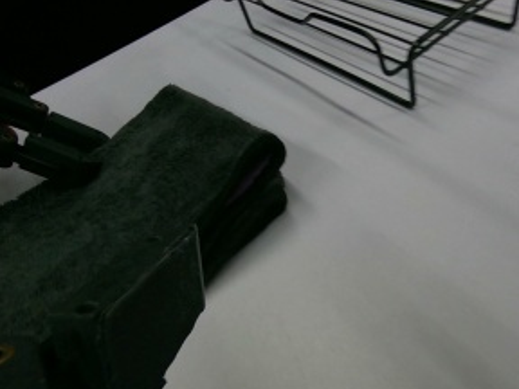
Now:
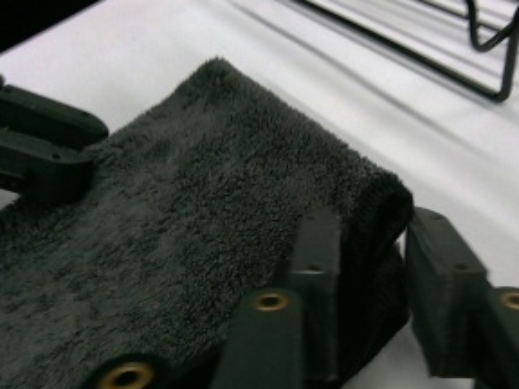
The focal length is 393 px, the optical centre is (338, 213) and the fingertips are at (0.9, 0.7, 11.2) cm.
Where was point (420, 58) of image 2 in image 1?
[360, 81]
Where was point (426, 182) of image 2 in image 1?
[361, 156]
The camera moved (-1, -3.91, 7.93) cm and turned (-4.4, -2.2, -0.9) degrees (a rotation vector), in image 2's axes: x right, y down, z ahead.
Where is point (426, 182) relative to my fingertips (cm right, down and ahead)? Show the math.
In image 1: (361, 156)
Lens distortion: small
With the camera's turn undone = (361, 156) rotated by (4.4, 2.2, 0.9) degrees = (378, 125)
Parallax in y = 125 - 182 = -57 px
Pixels from centre = 125 - 213 = -88 px
Depth = (focal length * move down - pixels from centre * move ahead) / parallax = (393 * (-3.91) - (-88) * 7.93) / (-57) = (-1536.63 - (-697.84)) / (-57) = -838.79 / (-57) = 14.7 cm
Right of the camera = (x - centre x) * depth / focal length = (426 - 338) * 14.7 / 393 = 3.3 cm
Down from the camera = (y - centre y) * depth / focal length = (182 - 213) * 14.7 / 393 = -1.2 cm
Offset = (right, down, depth) - fingertips = (3.3, -1.2, 14.7) - (0.9, 0.7, 11.2) = (2.4, -1.9, 3.5) cm
Would closing now pinch that exact spot? no
